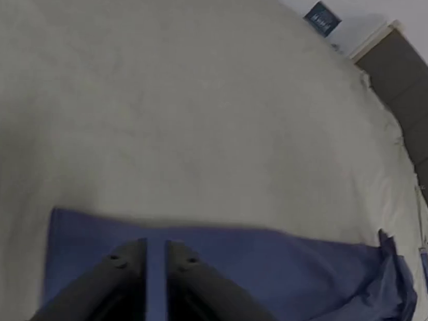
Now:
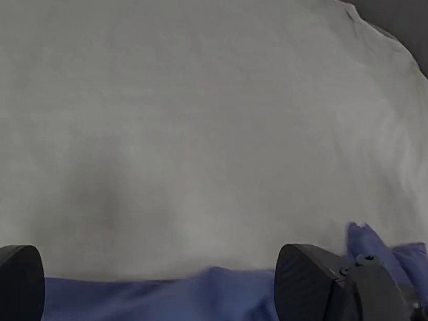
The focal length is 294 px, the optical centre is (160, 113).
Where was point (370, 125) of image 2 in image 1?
[369, 172]
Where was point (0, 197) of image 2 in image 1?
[160, 135]
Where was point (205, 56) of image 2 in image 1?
[281, 75]
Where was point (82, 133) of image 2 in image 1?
[215, 102]
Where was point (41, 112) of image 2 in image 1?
[183, 71]
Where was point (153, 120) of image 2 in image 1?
[257, 112]
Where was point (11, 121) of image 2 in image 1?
[160, 69]
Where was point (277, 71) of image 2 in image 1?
[321, 107]
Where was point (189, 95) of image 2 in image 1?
[275, 101]
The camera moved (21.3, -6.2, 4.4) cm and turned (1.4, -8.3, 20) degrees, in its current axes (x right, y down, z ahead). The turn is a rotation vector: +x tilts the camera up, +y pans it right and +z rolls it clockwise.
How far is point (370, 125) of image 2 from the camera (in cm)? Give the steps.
Same point in image 1: (369, 172)
Lens distortion: too large to triangulate
Depth ≈ 46.3 cm
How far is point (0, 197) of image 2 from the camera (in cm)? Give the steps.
Same point in image 1: (160, 135)
Lens distortion: too large to triangulate
Depth ≈ 25.9 cm
